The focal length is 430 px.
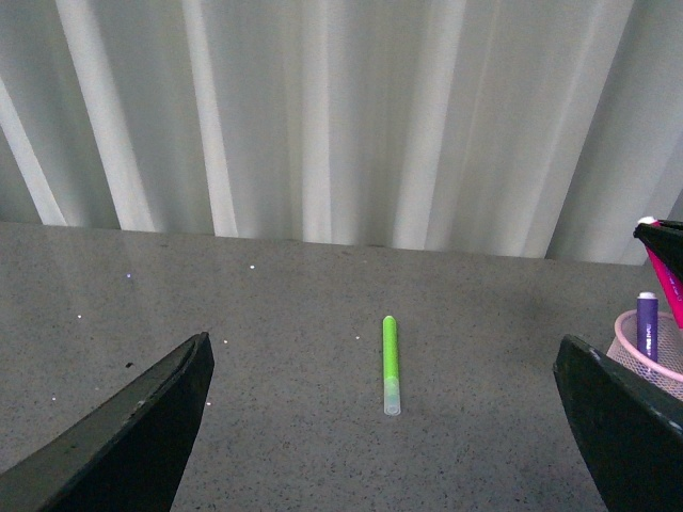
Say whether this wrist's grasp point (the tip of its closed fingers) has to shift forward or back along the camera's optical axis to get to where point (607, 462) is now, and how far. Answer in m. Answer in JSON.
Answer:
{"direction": "back", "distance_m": 0.020}

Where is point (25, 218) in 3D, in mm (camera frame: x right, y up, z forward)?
(-541, 76, 723)

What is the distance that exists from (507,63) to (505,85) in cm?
2.8

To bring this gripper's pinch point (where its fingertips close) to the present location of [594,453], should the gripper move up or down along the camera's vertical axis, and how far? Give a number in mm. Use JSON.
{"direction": "down", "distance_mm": 17}

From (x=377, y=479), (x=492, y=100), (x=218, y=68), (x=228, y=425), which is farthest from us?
(x=492, y=100)

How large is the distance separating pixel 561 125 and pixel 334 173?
305 millimetres

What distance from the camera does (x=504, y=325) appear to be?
523 mm

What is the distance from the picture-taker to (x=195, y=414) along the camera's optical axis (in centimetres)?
9.1

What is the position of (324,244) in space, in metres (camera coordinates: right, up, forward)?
(-0.026, 0.028, 0.680)

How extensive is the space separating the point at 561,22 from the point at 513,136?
14.5 cm

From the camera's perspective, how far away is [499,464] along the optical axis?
363mm

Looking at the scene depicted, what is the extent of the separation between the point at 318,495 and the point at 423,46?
50.1 centimetres

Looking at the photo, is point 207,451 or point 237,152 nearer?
point 207,451

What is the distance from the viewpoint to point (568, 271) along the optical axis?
64.1 centimetres

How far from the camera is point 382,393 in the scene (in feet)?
1.395

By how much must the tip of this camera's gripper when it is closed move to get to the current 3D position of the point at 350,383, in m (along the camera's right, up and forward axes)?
(0.001, -0.102, 0.332)

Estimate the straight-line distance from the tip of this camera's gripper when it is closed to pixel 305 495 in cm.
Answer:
28.5

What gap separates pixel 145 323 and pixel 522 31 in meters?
0.580

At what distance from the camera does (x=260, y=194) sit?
26.11 inches

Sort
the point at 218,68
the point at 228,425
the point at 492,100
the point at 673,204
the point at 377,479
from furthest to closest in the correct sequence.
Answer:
1. the point at 673,204
2. the point at 492,100
3. the point at 218,68
4. the point at 228,425
5. the point at 377,479

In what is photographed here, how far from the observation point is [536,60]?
1.761 feet

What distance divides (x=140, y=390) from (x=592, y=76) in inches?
24.21

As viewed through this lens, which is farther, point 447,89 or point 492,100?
point 492,100

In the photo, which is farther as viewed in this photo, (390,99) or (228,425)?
(390,99)

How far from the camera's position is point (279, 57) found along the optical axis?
556 mm

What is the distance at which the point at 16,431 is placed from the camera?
1.227ft

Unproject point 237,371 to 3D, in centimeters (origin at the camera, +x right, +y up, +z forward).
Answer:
(-10.8, -11.4, 44.1)
